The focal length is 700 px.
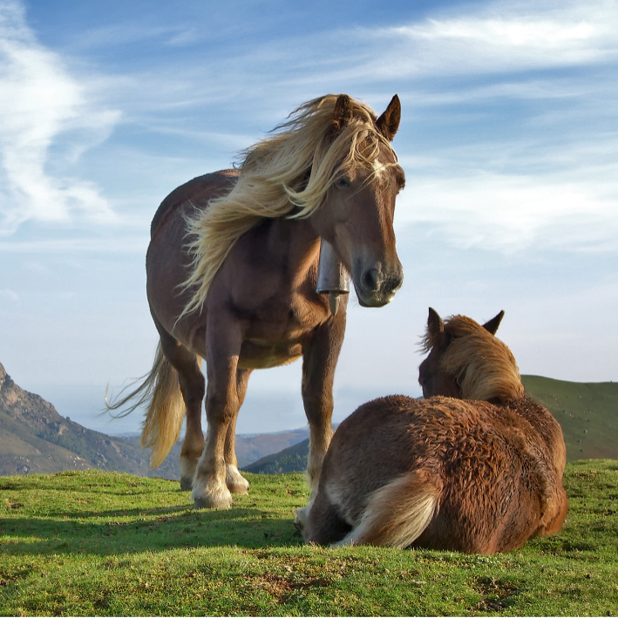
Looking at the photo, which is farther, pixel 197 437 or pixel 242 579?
pixel 197 437

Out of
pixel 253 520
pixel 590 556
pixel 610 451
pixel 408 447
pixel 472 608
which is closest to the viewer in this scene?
pixel 472 608

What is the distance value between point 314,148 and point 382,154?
2.66 feet

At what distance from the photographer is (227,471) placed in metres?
10.4

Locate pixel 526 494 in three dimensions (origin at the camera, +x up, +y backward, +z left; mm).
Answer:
(-1485, -5582, -1736)

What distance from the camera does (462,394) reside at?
725 cm

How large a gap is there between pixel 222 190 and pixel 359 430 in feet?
17.0

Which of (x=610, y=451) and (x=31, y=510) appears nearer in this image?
(x=31, y=510)

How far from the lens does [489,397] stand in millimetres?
6848

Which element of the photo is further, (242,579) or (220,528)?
(220,528)

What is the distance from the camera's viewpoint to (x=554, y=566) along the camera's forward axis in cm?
508

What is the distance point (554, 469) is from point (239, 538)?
9.83 ft

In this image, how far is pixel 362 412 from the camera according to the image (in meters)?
5.81

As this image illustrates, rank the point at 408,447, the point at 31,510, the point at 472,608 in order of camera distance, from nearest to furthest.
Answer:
the point at 472,608 → the point at 408,447 → the point at 31,510

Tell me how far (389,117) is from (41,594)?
5.25m

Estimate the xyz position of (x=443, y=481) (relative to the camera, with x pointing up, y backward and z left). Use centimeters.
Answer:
(-125, -507, -98)

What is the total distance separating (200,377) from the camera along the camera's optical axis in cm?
1131

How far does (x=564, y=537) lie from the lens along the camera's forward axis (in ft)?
22.5

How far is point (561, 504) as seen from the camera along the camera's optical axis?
632cm

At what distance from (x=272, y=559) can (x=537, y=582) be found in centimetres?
176

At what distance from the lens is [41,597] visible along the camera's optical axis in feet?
14.5

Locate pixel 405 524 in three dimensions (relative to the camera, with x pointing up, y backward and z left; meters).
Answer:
(-1.52, -4.93, -0.68)

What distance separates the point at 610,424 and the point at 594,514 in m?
13.4
